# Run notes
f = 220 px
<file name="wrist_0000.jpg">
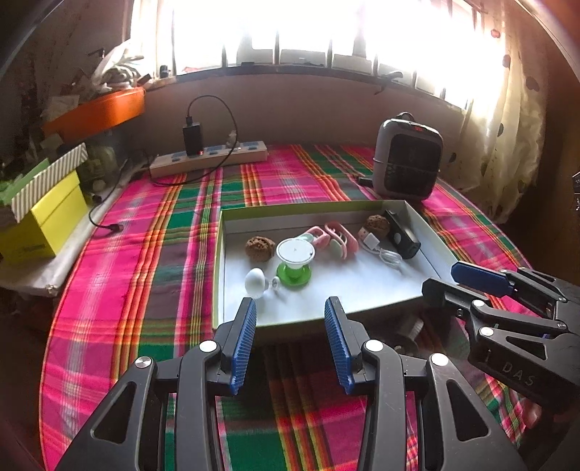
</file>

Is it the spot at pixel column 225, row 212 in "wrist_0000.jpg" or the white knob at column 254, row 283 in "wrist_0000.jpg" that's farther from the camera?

the spot at pixel column 225, row 212 in "wrist_0000.jpg"

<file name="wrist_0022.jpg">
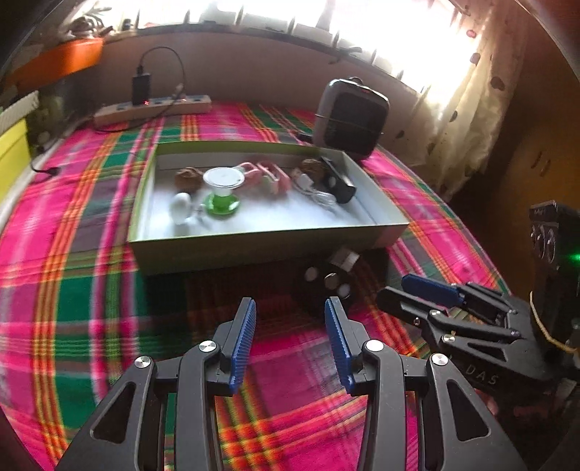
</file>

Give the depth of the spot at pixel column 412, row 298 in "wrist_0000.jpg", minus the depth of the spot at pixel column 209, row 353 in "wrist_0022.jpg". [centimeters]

8.4 cm

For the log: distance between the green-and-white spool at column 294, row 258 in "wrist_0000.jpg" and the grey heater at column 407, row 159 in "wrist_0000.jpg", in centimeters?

25.4 cm

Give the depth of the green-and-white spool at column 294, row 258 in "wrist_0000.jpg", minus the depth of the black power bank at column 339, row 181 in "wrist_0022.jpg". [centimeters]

-5.3 cm

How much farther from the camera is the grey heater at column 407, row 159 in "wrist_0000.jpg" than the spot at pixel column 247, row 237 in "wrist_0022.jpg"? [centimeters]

15.6 cm

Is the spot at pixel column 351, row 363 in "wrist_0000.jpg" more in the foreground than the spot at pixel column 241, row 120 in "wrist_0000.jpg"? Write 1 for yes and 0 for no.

1

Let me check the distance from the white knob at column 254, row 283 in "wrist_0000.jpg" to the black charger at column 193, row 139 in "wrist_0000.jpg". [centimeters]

36.9 cm

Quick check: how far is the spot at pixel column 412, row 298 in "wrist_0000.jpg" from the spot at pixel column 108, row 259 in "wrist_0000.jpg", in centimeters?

34.2 cm

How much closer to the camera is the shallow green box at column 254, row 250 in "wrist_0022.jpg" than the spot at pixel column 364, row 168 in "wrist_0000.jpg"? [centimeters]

29.3 cm

